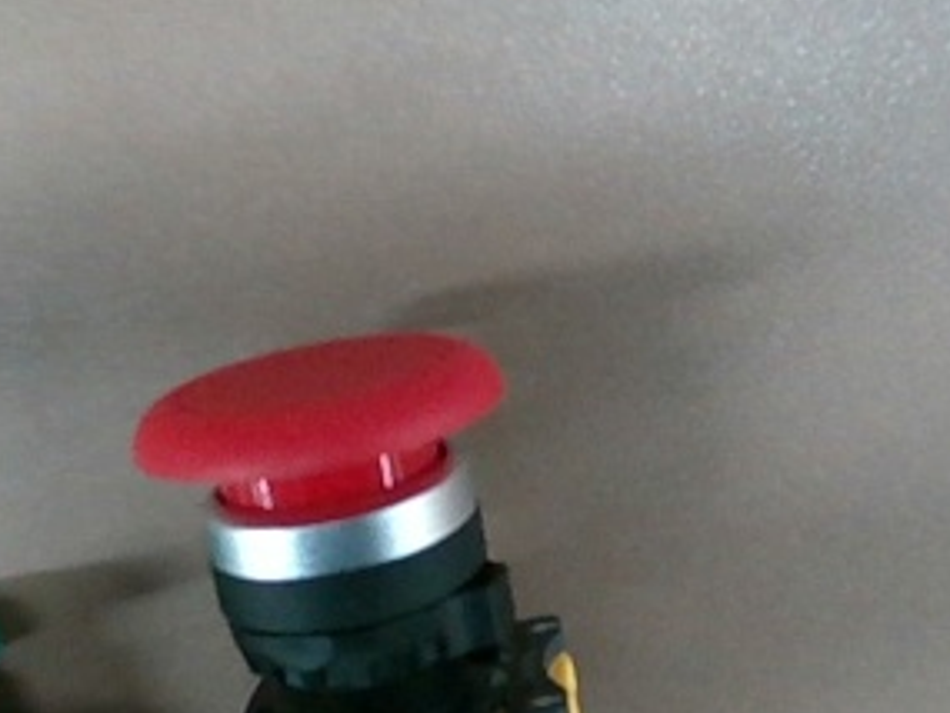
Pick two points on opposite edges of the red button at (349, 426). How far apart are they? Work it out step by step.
Actual size ≈ 3.8 cm
Edges: (139, 462), (497, 402)
Apparent size = √((497 - 139)² + (462 - 402)²) = 363 px
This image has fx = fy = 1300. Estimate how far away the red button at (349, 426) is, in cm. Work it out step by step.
Depth = focal length × actual size / apparent size = 1300 × 3.8 / 363 = 13.6 cm
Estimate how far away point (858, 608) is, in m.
0.17
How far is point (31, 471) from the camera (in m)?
0.17
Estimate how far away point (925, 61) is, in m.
0.15
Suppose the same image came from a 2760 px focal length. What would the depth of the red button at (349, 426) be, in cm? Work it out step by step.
Depth = focal length × actual size / apparent size = 2760 × 3.8 / 363 = 28.9 cm
